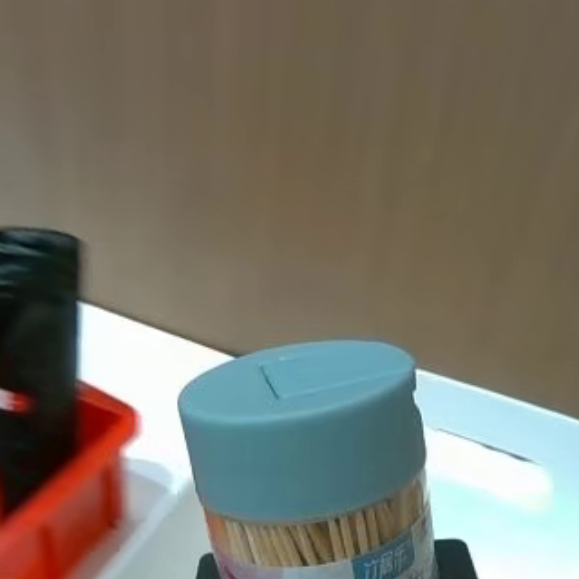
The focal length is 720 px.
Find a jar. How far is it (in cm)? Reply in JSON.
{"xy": [304, 435], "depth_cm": 11.2}
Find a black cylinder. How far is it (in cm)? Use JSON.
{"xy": [26, 286], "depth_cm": 30.5}
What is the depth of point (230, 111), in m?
0.441
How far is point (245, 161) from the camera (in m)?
0.455
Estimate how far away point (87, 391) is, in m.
0.376
